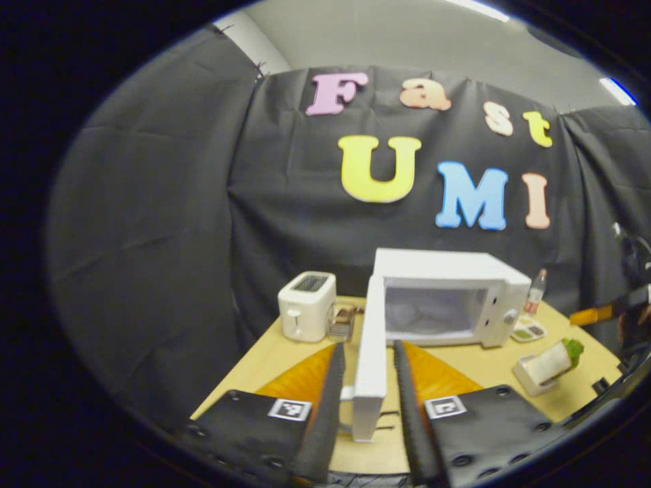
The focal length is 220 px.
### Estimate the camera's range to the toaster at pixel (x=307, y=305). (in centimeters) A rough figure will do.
57

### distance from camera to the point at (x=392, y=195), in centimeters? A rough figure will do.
82

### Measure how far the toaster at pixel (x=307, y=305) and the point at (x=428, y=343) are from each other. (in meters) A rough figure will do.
0.38

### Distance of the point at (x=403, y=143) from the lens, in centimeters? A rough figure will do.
80

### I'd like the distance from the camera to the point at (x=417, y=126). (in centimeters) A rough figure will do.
77

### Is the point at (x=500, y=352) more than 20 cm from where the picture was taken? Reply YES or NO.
YES.

